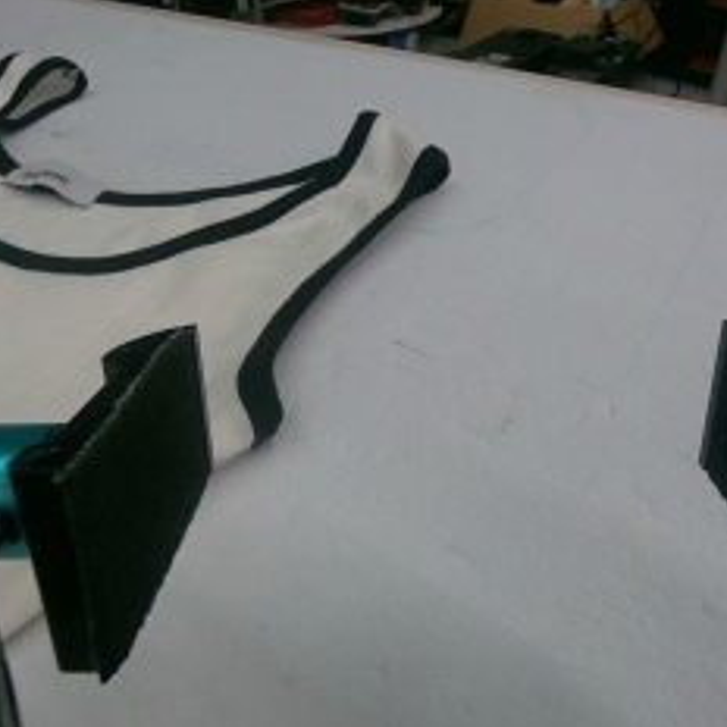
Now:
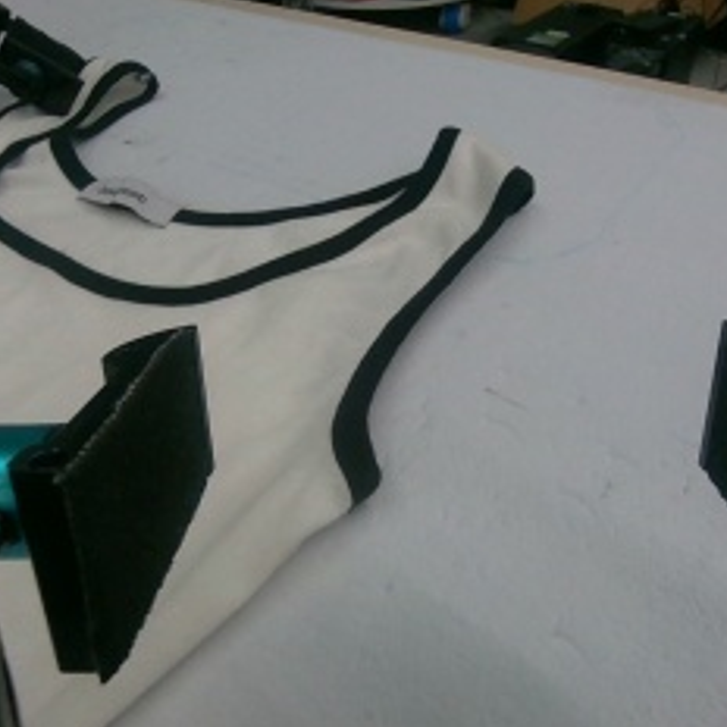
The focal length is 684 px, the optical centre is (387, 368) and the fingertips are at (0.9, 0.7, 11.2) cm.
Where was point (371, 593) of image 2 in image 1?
[271, 520]
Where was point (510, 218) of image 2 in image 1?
[426, 195]
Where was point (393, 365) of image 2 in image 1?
[302, 320]
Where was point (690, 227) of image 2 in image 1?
[598, 201]
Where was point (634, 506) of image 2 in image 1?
[530, 437]
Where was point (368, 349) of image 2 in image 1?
[279, 307]
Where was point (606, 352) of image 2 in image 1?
[511, 307]
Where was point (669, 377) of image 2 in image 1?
[570, 328]
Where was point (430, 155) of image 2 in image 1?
[349, 138]
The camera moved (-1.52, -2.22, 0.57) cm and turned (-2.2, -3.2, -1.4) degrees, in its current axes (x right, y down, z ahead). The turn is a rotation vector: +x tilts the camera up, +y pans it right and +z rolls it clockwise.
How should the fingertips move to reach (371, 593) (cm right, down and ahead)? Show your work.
Same point in image 1: (271, 520)
Lens distortion: small
With the camera's turn undone = (271, 520) rotated by (2.2, 3.2, 1.4) degrees = (307, 489)
Shift in y = 489 - 593 = -104 px
Pixels from centre = 489 - 368 = 121 px
Depth = (focal length × move down - pixels from centre × move ahead) / shift = (684 × (-2.22) - 121 × 0.57) / (-104) = (-1518.48 - 68.97) / (-104) = -1587.45 / (-104) = 15.3 cm
Right of the camera = (x - centre x) × depth / focal length = (371 - 387) × 15.3 / 684 = -0.4 cm
Down from the camera = (y - centre y) × depth / focal length = (593 - 368) × 15.3 / 684 = 5.0 cm
From the fingertips = (right, down, depth) - fingertips = (-0.4, 5.0, 15.3) - (0.9, 0.7, 11.2) = (-1.3, 4.3, 4.1) cm
Is that point where the fingertips would close? no
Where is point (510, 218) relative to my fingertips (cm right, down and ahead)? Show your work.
Same point in image 1: (426, 195)
Lens distortion: small
With the camera's turn undone = (426, 195) rotated by (2.2, 3.2, 1.4) degrees = (470, 167)
Shift in y = 167 - 218 = -51 px
Pixels from centre = 167 - 368 = -201 px
Depth = (focal length × move down - pixels from centre × move ahead) / shift = (684 × (-2.22) - (-201) × 0.57) / (-51) = (-1518.48 - (-114.57)) / (-51) = -1403.91 / (-51) = 27.5 cm
Right of the camera = (x - centre x) × depth / focal length = (510 - 387) × 27.5 / 684 = 4.9 cm
Down from the camera = (y - centre y) × depth / focal length = (218 - 368) × 27.5 / 684 = -6.0 cm
From the fingertips = (right, down, depth) - fingertips = (4.9, -6.0, 27.5) - (0.9, 0.7, 11.2) = (4.0, -6.7, 16.3) cm
Is that point where the fingertips would close? no
